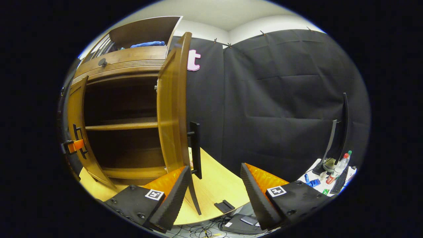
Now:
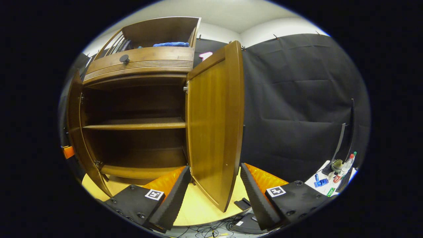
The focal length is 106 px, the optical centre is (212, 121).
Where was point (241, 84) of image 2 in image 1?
[181, 76]
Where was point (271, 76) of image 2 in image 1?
[255, 73]
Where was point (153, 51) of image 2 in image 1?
[129, 52]
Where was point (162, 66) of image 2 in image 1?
[137, 67]
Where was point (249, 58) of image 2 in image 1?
[234, 55]
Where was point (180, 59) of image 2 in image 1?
[155, 58]
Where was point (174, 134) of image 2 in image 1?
[156, 133]
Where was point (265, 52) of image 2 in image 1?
[250, 48]
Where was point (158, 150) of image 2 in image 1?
[141, 150]
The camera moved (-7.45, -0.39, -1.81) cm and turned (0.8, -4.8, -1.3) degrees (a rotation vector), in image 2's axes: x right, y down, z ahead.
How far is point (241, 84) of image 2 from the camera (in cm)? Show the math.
Match in image 1: (181, 76)
Lens distortion: too large to triangulate
Depth ≈ 15.3 cm
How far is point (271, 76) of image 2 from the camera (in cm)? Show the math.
Match in image 1: (255, 73)
Lens distortion: too large to triangulate
Depth ≈ 78.3 cm
